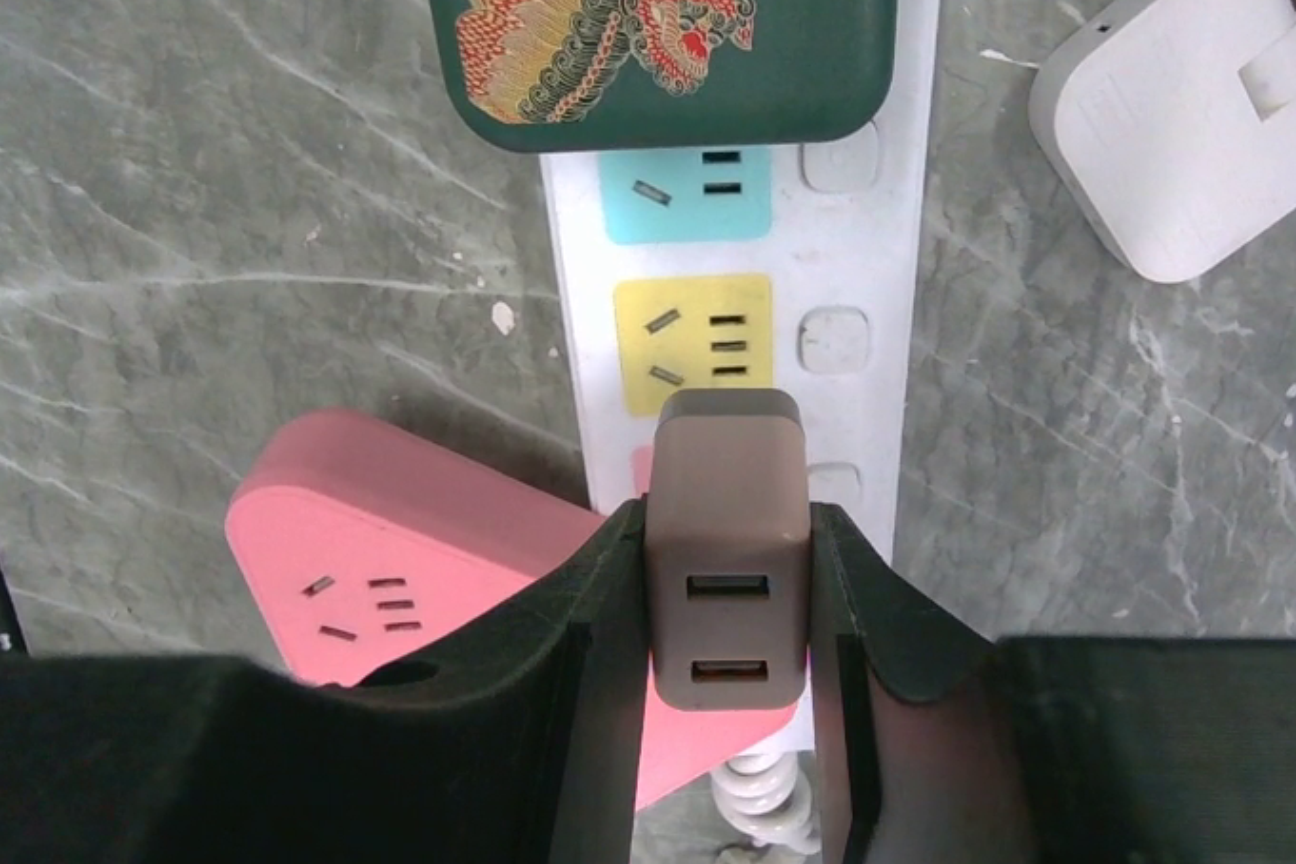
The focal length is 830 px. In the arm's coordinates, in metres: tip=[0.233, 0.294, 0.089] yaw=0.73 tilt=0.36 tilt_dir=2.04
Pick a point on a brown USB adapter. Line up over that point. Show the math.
Brown USB adapter: pixel (727, 499)
Going straight down, the gripper lands at: (736, 524)
Offset right in the image ≈ -0.002 m
Offset up in the image ≈ 0.016 m
Image right, in the arm's axes = (cos(yaw), sin(yaw)) = (cos(0.73), sin(0.73)) = (0.745, 0.667)
Image up, in the arm's axes = (-sin(yaw), cos(yaw)) = (-0.667, 0.745)
Move = offset right × image right + offset up × image up = -0.002 × (0.745, 0.667) + 0.016 × (-0.667, 0.745) = (-0.012, 0.011) m
Target = tip + move = (0.233, 0.294) + (-0.012, 0.011) = (0.221, 0.305) m
Length of the move = √((-0.012)² + 0.011²) = 0.016 m
Lined up before moving (within 0.02 m)? 0.016 < 0.02, so yes
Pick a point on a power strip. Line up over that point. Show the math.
Power strip: pixel (834, 254)
Going straight down, the gripper lands at: (736, 524)
Offset right in the image ≈ 0.024 m
Offset up in the image ≈ 0.033 m
Image right, in the arm's axes = (cos(yaw), sin(yaw)) = (cos(0.73), sin(0.73)) = (0.745, 0.667)
Image up, in the arm's axes = (-sin(yaw), cos(yaw)) = (-0.667, 0.745)
Move = offset right × image right + offset up × image up = 0.024 × (0.745, 0.667) + 0.033 × (-0.667, 0.745) = (-0.004, 0.041) m
Target = tip + move = (0.233, 0.294) + (-0.004, 0.041) = (0.229, 0.335) m
Length of the move = √((-0.004)² + 0.041²) = 0.041 m
Lined up before moving (within 0.02 m)? 0.041 ≥ 0.02, so no
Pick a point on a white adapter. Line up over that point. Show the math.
White adapter: pixel (1182, 111)
Going straight down, the gripper lands at: (736, 524)
Offset right in the image ≈ 0.104 m
Offset up in the image ≈ 0.060 m
Image right, in the arm's axes = (cos(yaw), sin(yaw)) = (cos(0.73), sin(0.73)) = (0.745, 0.667)
Image up, in the arm's axes = (-sin(yaw), cos(yaw)) = (-0.667, 0.745)
Move = offset right × image right + offset up × image up = 0.104 × (0.745, 0.667) + 0.060 × (-0.667, 0.745) = (0.037, 0.114) m
Target = tip + move = (0.233, 0.294) + (0.037, 0.114) = (0.270, 0.408) m
Length of the move = √(0.037² + 0.114²) = 0.120 m
Lined up before moving (within 0.02 m)? 0.120 ≥ 0.02, so no
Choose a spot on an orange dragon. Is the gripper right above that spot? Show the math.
Orange dragon: pixel (554, 23)
Going straight down, the gripper lands at: (736, 524)
Offset right in the image ≈ -0.019 m
Offset up in the image ≈ 0.083 m
Image right, in the arm's axes = (cos(yaw), sin(yaw)) = (cos(0.73), sin(0.73)) = (0.745, 0.667)
Image up, in the arm's axes = (-sin(yaw), cos(yaw)) = (-0.667, 0.745)
Move = offset right × image right + offset up × image up = -0.019 × (0.745, 0.667) + 0.083 × (-0.667, 0.745) = (-0.070, 0.049) m
Target = tip + move = (0.233, 0.294) + (-0.070, 0.049) = (0.163, 0.343) m
Length of the move = √((-0.070)² + 0.049²) = 0.085 m
Lined up (within 0.02 m)? 0.085 ≥ 0.02, so no
